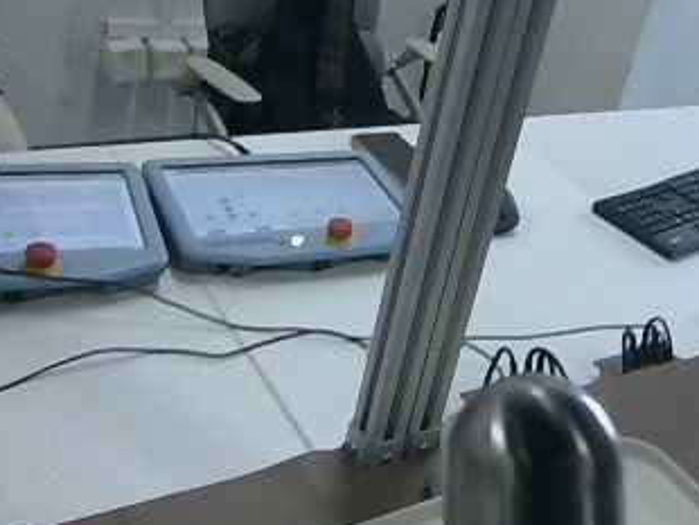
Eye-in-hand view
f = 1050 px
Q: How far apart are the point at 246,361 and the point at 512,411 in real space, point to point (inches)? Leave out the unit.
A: 36.4
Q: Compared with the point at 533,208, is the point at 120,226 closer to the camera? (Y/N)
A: Y
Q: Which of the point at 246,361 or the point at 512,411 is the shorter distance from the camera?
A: point at 512,411
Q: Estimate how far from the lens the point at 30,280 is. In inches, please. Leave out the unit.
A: 41.2
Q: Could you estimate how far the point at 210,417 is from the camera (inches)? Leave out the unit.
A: 37.5
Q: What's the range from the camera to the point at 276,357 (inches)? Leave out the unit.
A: 41.1
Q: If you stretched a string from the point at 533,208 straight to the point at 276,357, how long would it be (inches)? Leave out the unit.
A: 20.2
